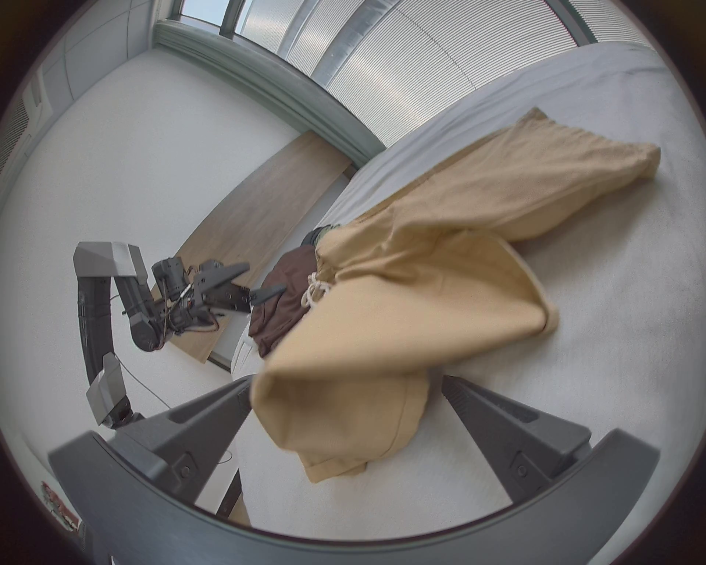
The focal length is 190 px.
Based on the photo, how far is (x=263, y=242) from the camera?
0.897m

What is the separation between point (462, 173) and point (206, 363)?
1.115 m

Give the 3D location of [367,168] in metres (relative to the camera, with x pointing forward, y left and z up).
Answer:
(1.007, -0.090, 0.665)

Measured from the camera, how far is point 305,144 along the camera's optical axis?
1080 millimetres

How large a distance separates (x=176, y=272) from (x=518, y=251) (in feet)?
1.374

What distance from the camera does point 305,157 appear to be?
107.2cm

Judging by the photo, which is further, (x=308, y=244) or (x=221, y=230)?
(x=221, y=230)

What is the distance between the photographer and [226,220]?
2.682ft

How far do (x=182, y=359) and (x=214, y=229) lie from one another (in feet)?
2.090

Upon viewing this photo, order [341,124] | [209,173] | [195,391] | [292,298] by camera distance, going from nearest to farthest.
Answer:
1. [292,298]
2. [195,391]
3. [209,173]
4. [341,124]

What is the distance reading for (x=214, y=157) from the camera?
0.818m

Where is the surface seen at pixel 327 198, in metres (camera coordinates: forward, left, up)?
(1.123, 0.157, 0.527)

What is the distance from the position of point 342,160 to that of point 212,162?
824mm

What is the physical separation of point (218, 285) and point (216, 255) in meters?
0.758

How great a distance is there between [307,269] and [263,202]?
71.5 centimetres

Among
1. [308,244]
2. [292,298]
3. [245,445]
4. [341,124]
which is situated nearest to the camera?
[245,445]

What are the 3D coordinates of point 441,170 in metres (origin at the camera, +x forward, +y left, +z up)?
(0.270, -0.147, 0.186)

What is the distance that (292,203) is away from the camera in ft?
3.291

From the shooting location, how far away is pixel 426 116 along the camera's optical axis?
0.836 meters

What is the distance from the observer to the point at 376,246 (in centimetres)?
19.2

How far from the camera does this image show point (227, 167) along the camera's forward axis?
0.858 metres

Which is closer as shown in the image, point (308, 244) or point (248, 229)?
point (308, 244)

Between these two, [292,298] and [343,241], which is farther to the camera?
[292,298]
